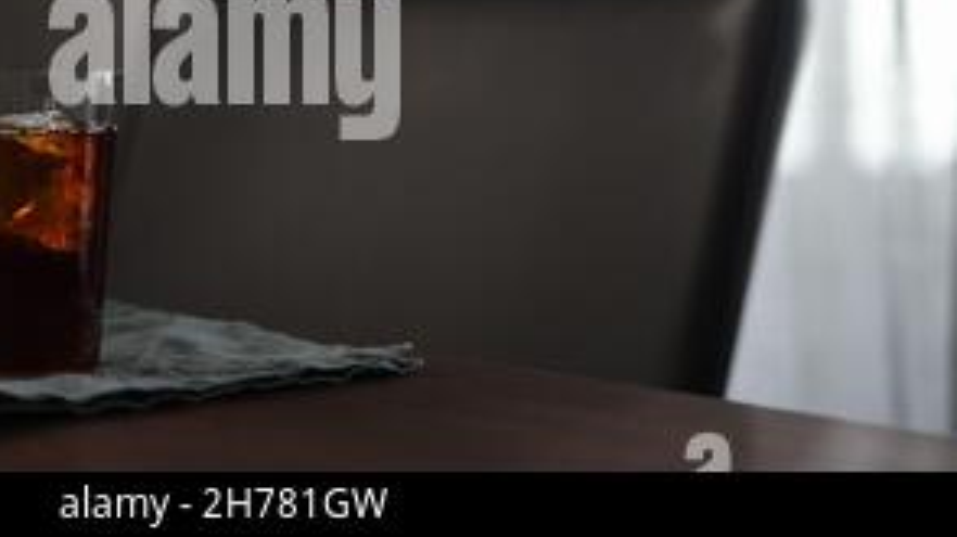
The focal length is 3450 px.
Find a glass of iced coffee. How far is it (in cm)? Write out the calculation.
Position in the image: (14, 219)
Edges: (4, 73), (27, 375)
Size in pixels = sqrt((27 - 4)^2 + (375 - 73)^2) = 303 px
Actual size: about 12.5 cm
Distance = focal length * actual size / size in pixels = 3450 * 12.5 / 303 = 142.3 cm
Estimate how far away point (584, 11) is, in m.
1.777
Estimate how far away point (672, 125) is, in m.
1.706
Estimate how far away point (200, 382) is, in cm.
140.0
